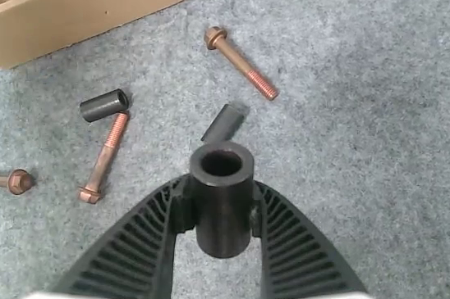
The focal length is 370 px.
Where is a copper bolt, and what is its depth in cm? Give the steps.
Position in the image: (90, 195)
Edges: (86, 201), (128, 117)
Size in the image = √((128 − 86)² + (201 − 117)²) = 94 px
Actual size ≈ 7.3 cm
Depth = focal length × actual size / size in the image = 370 × 7.3 / 94 = 28.7 cm
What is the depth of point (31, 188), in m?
0.310
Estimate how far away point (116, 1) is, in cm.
29.5
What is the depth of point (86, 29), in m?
0.318
